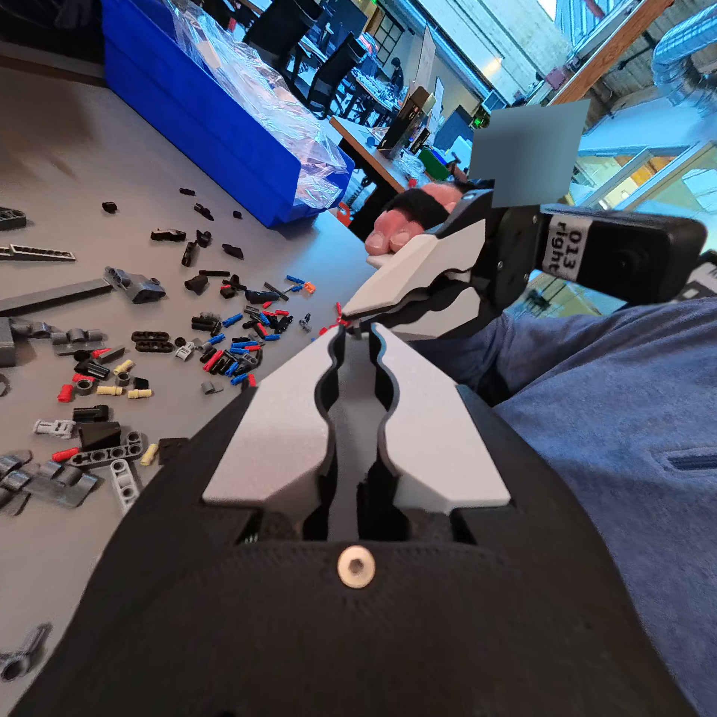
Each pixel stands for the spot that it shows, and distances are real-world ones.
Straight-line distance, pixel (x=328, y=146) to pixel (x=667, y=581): 58.2 cm.
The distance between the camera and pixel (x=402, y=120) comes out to 151.4 cm.
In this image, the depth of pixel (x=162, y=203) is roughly 32.2 cm.
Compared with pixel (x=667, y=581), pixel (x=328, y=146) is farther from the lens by 31.2 cm.
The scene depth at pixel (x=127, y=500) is 16.2 cm.
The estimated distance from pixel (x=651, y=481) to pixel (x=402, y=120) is 183.9 cm.
